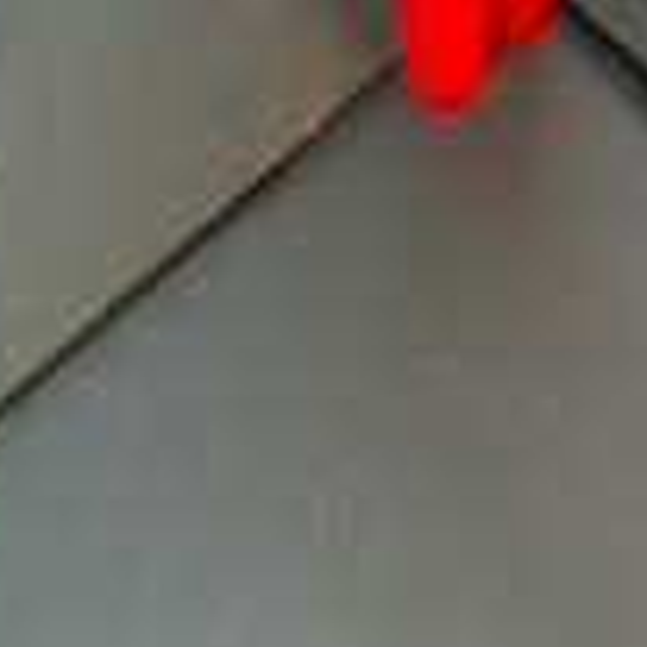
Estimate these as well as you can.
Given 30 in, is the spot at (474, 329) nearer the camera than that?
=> Yes.
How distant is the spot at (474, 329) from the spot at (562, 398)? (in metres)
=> I get 0.036 m.
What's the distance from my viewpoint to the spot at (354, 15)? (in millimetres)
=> The spot at (354, 15) sits about 374 mm away.
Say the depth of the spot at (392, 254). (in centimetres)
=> Roughly 35.1 cm from the viewpoint.
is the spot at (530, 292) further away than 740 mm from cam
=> No.
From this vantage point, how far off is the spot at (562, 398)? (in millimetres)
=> The spot at (562, 398) sits about 316 mm away.
